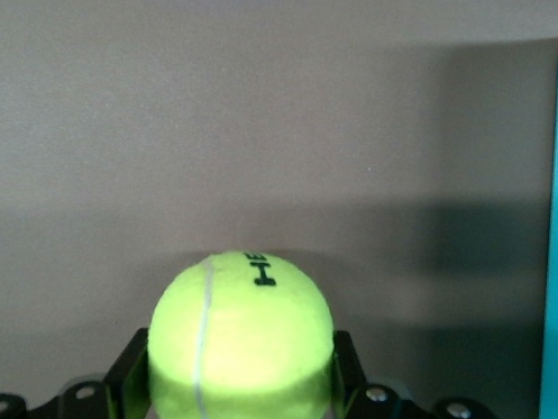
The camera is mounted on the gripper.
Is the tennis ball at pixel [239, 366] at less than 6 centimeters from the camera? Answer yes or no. No
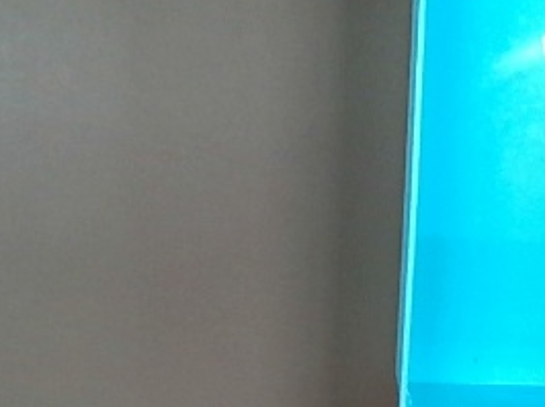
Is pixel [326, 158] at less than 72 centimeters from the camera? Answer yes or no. Yes
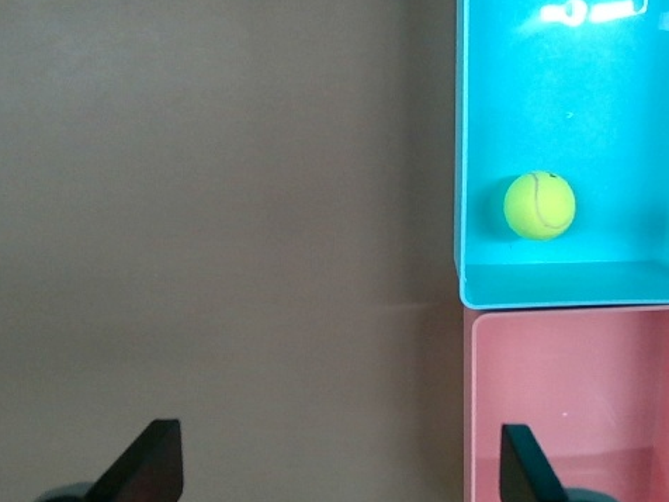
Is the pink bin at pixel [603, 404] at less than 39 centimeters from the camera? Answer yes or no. No
